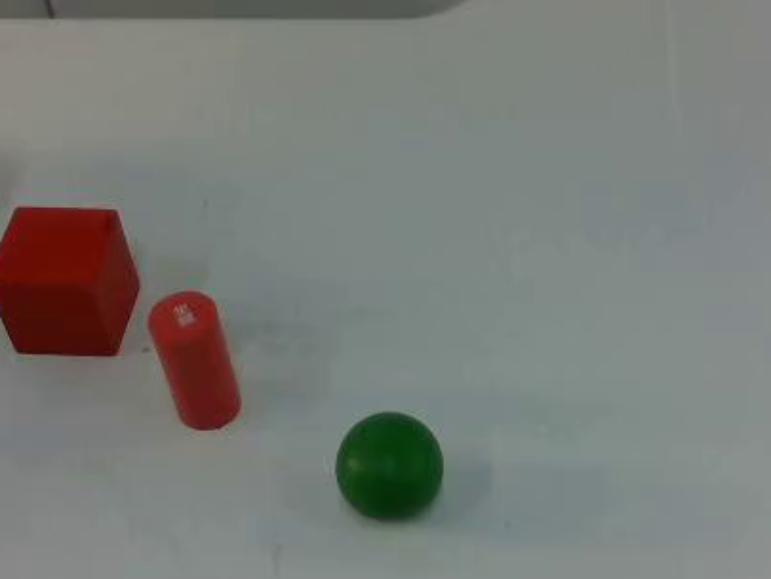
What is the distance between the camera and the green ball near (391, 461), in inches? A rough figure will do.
18 in.
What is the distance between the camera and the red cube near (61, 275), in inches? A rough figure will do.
20 in.
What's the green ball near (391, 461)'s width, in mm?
43 mm.
